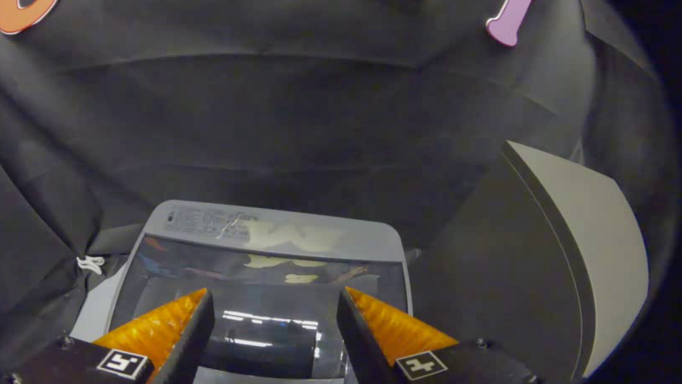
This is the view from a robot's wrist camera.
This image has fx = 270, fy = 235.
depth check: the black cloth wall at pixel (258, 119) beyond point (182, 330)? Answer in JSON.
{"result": true}

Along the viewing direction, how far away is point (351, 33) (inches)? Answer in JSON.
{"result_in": 16.1}

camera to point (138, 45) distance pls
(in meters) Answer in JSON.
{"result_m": 0.316}

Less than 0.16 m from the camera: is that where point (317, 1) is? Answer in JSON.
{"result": false}

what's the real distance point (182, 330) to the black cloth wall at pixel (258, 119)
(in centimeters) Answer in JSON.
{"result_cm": 50.3}

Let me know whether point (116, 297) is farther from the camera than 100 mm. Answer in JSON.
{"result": true}

